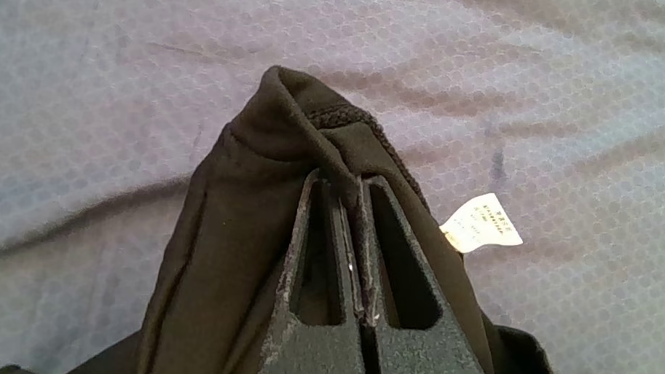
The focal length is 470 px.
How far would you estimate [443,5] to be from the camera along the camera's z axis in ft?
0.86

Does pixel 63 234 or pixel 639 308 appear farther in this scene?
pixel 639 308

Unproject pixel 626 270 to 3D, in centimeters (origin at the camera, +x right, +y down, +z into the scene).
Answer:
(16.4, 4.7, 26.9)

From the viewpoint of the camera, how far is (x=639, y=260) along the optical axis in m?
0.27

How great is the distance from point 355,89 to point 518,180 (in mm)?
103

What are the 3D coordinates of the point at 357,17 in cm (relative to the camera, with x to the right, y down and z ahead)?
(1.3, -9.0, 25.0)

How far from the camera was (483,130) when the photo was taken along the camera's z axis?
0.857 feet

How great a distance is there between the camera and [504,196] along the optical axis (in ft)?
0.85

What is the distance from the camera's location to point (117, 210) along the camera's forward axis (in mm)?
206

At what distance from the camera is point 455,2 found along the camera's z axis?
0.861 ft

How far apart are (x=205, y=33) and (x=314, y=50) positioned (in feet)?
0.18

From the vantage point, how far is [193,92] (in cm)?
22.2

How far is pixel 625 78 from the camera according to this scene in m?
0.28

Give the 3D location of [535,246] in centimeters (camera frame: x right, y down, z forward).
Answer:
(10.9, 3.2, 25.9)

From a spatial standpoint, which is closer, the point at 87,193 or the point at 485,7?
the point at 87,193

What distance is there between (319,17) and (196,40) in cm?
6.5

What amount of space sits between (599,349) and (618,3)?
200mm

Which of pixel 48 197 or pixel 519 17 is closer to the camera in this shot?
pixel 48 197

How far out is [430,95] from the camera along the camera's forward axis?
0.841 ft

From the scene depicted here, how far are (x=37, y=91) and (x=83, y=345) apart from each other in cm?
11.6

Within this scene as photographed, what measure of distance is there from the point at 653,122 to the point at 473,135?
115 mm
